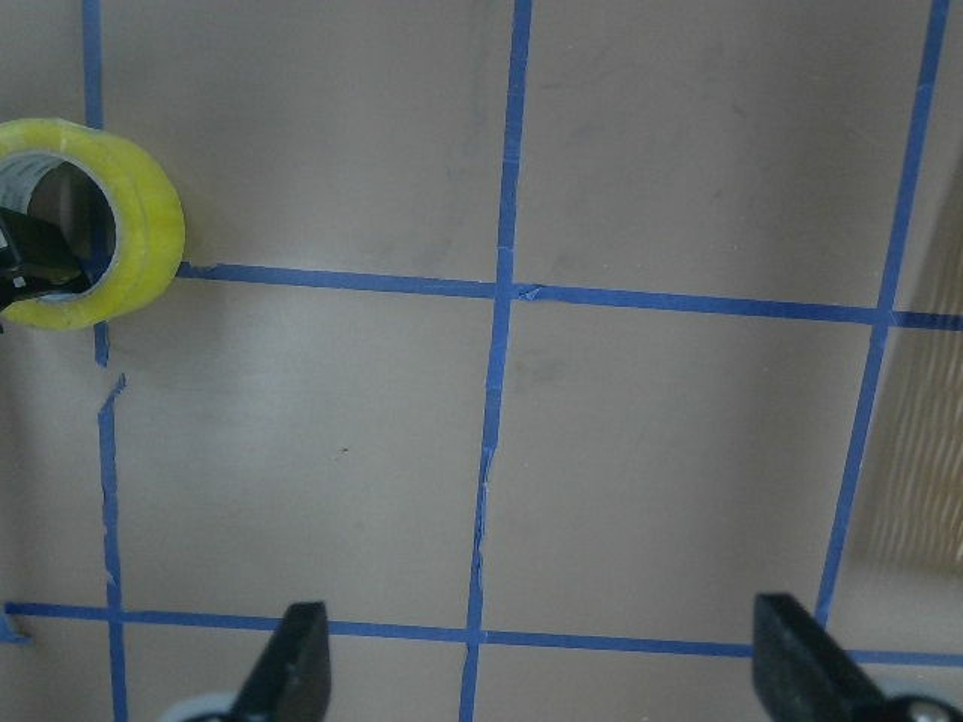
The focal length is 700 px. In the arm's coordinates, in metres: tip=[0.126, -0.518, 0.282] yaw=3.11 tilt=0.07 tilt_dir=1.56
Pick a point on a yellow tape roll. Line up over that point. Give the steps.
Yellow tape roll: at (35, 146)
Spot straight below the gripper: (504, 380)
Error right in the image ≈ -0.243 m
Error up in the image ≈ 0.138 m
Image right, in the arm's axes = (cos(yaw), sin(yaw)) = (cos(3.11), sin(3.11)) = (-1.000, 0.032)
Image up, in the arm's axes = (-sin(yaw), cos(yaw)) = (-0.032, -1.000)
Move = error right × image right + error up × image up = -0.243 × (-1.000, 0.032) + 0.138 × (-0.032, -1.000) = (0.239, -0.146) m
Target = tip + move = (0.126, -0.518) + (0.239, -0.146) = (0.365, -0.664) m
Length of the move = √(0.239² + (-0.146)²) = 0.280 m
Lined up already (within 0.02 m)? 0.280 ≥ 0.02, so no
